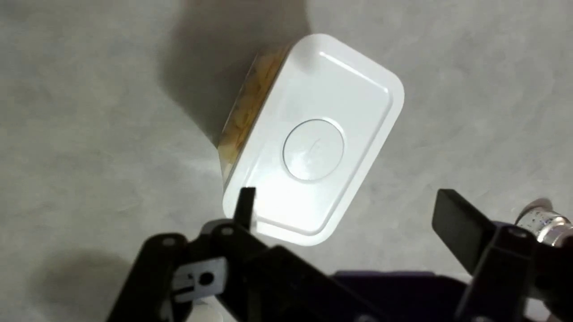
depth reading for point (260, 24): 37.0 cm
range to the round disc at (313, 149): 25.9 cm
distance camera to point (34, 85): 33.8 cm
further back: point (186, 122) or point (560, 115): Point (560, 115)
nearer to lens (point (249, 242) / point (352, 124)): Point (249, 242)
